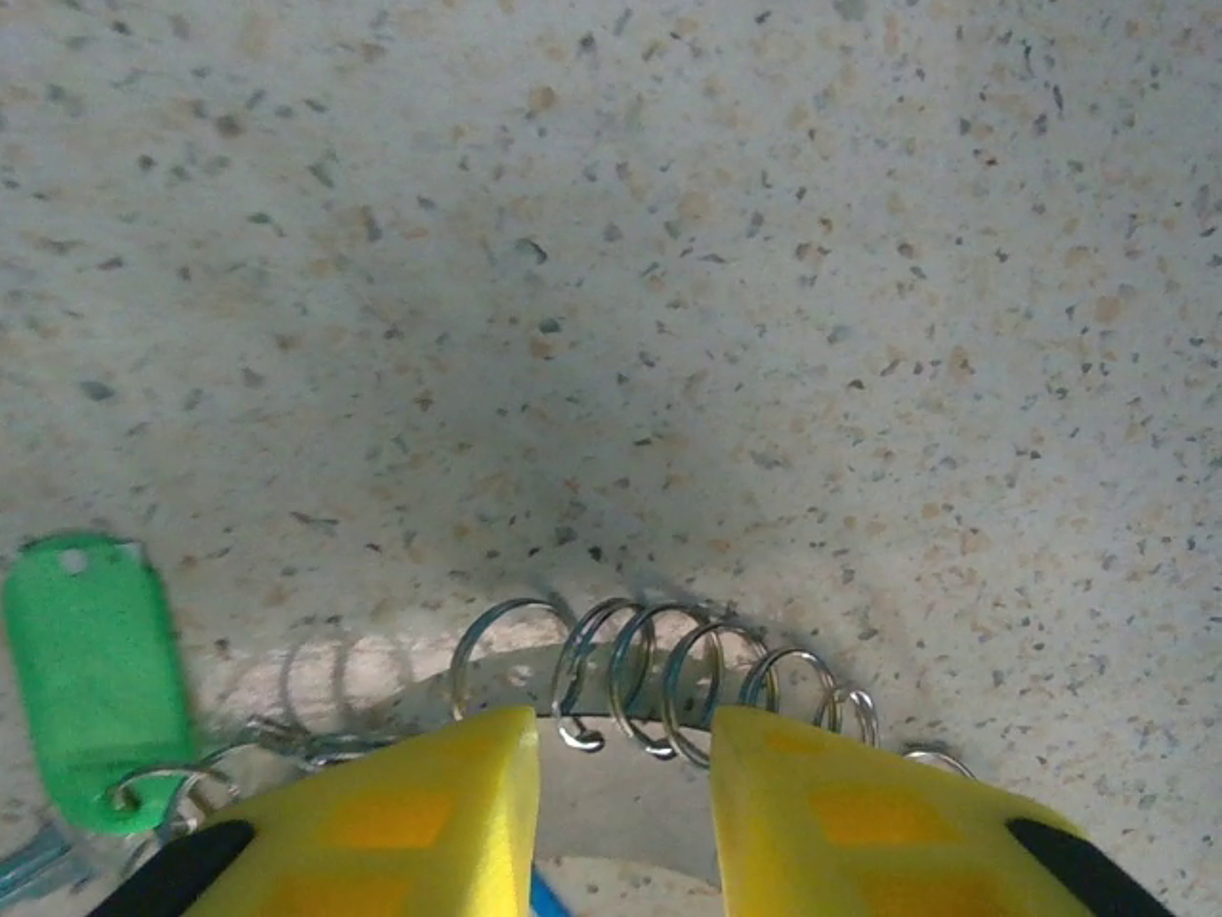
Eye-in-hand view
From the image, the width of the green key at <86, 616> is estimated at 2.4 centimetres.
